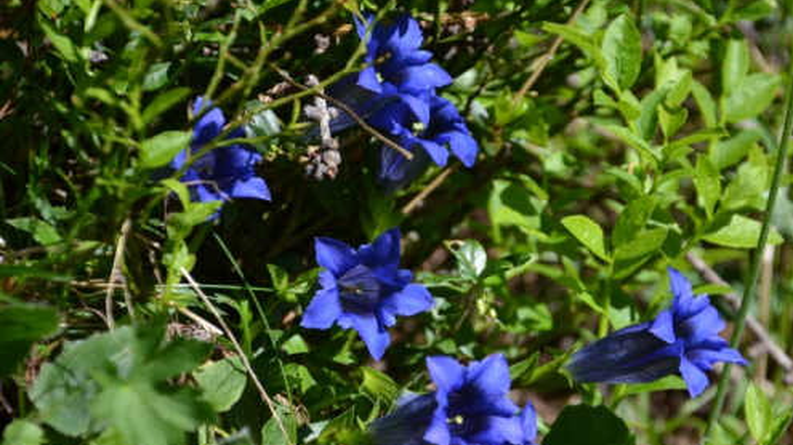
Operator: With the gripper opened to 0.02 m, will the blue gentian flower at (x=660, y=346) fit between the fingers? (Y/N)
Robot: N
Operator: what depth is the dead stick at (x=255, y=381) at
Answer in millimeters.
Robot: about 446 mm
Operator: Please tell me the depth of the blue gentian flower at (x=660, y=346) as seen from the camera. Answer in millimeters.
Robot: about 489 mm
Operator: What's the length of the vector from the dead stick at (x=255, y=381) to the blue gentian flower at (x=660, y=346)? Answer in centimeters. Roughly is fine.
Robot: about 13 cm
